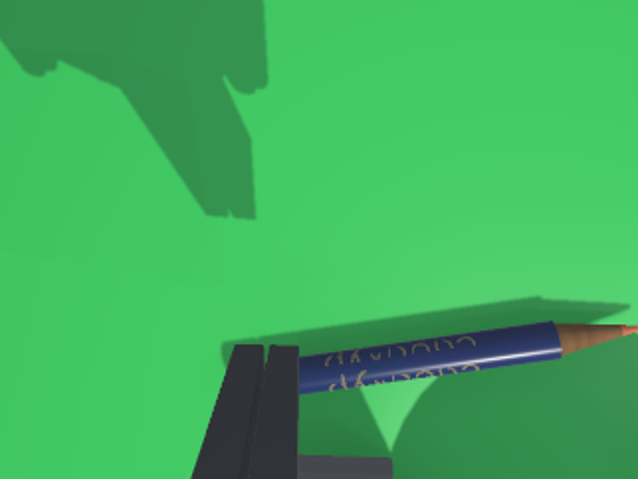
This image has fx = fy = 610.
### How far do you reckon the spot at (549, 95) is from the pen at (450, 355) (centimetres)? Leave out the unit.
6.1

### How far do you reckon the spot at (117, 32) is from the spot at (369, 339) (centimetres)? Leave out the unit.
9.0

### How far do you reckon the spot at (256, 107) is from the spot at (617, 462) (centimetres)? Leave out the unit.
11.8

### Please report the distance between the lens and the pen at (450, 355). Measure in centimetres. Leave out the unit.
13.6

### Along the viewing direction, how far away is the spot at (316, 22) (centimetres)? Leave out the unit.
13.1

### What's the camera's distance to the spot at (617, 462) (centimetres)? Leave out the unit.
14.7

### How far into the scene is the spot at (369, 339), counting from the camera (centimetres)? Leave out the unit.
14.6

